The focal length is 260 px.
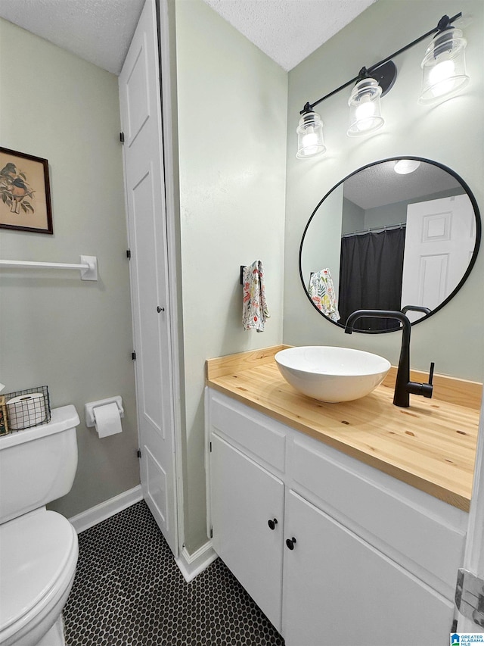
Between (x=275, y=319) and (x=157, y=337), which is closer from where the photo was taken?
(x=157, y=337)

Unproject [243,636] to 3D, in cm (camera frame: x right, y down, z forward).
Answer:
(1, 123, 102)

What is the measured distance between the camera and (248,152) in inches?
50.8

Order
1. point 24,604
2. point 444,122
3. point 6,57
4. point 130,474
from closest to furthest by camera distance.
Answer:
point 24,604 → point 444,122 → point 6,57 → point 130,474

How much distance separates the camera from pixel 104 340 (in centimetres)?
153

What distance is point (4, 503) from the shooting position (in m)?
1.04

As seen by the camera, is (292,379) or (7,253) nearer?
(292,379)

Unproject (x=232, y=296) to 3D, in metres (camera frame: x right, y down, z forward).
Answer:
(-0.05, -0.13, 1.28)

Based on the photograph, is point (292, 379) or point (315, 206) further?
point (315, 206)

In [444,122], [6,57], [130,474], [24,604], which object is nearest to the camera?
[24,604]

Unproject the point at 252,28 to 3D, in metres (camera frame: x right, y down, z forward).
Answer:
(0.05, -1.34, 1.18)

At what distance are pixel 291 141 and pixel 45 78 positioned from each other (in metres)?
1.26

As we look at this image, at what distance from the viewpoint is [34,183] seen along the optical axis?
127 cm

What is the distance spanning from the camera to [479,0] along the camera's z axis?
0.85 meters

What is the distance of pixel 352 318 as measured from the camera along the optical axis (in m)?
0.98

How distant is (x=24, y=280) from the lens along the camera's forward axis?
1266mm

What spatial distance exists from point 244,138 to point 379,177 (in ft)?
2.16

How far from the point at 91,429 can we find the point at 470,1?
2448 millimetres

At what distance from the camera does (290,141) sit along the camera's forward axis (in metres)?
1.45

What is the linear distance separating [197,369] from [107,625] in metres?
1.08

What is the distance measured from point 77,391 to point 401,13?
2268 mm

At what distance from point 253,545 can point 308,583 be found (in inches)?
10.6

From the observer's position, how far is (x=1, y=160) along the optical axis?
3.88 ft
